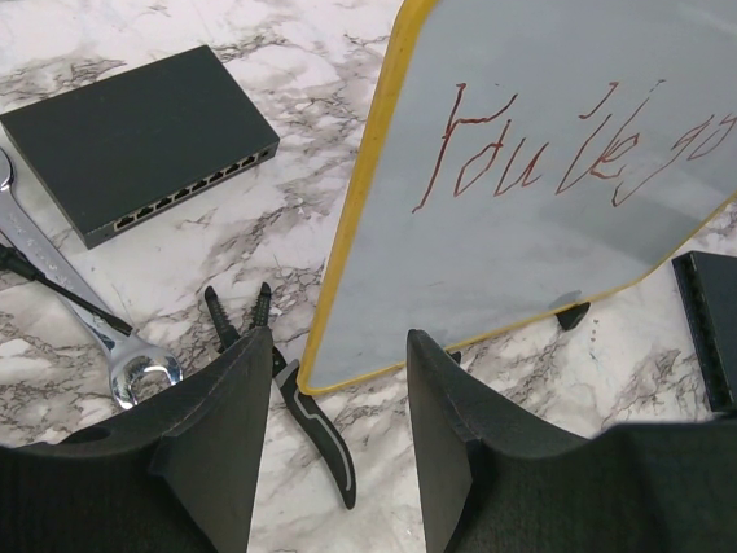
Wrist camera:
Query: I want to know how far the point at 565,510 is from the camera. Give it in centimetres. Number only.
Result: 4.3
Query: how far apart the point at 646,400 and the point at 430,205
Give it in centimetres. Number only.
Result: 36.0
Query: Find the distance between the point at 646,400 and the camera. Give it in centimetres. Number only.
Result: 45.9
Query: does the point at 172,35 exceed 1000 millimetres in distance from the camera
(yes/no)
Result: no
